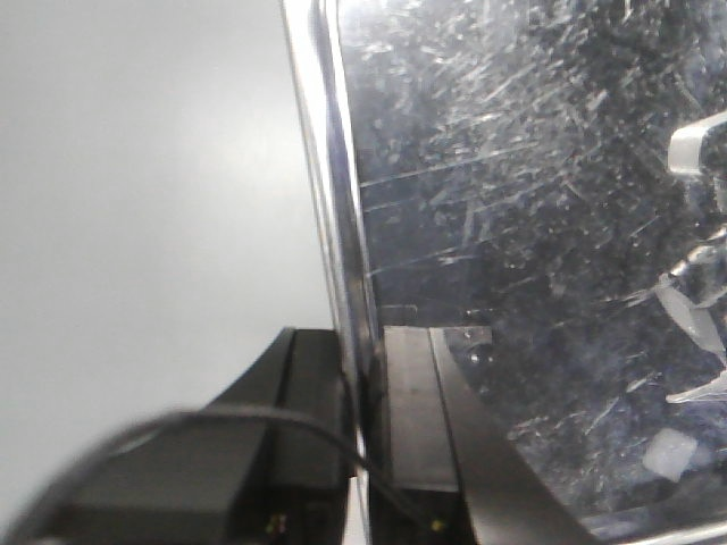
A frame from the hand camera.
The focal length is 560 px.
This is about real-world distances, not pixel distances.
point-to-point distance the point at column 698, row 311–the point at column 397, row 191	9.3 centimeters
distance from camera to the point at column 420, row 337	11.5 centimeters
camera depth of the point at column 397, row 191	15.1 centimeters
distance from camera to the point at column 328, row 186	16.8 centimeters
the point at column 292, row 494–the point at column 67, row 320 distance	117.1 centimeters
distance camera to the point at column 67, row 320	110.4 centimeters
